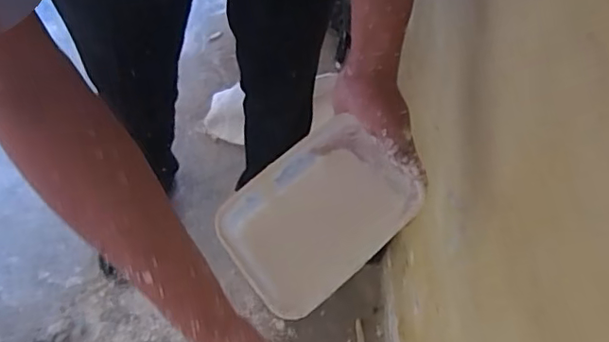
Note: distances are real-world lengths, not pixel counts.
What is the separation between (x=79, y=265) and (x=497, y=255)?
2.967ft

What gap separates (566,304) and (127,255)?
12.14 inches

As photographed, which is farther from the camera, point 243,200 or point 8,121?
point 243,200

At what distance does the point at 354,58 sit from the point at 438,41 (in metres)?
0.180

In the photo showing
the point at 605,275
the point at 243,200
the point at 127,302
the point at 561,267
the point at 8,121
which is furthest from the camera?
the point at 127,302

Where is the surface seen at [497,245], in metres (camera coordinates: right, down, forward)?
(0.162, 0.062, 0.448)

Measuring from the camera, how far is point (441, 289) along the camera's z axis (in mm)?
649

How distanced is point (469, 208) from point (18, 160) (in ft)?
1.301

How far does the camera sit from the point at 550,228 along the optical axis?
1.155ft

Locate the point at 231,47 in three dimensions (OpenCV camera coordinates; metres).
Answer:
(-0.185, -0.311, 1.346)

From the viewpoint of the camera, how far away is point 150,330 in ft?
3.374

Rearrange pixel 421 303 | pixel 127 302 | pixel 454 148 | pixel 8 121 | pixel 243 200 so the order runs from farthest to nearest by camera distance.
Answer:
pixel 127 302 > pixel 421 303 > pixel 454 148 > pixel 243 200 > pixel 8 121

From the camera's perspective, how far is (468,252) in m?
0.533

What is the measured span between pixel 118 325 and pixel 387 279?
545 millimetres

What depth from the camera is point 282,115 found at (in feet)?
2.505

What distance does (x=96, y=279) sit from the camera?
1.091 m

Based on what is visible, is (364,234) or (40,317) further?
(40,317)

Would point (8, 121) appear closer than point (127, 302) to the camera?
Yes

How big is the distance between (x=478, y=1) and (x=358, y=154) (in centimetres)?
17.9

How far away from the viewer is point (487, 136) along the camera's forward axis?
471mm

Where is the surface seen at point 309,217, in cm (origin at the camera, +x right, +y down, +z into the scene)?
(0.5, 4.4, 50.4)

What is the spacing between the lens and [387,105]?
0.465 meters

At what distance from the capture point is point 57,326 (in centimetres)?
105.5
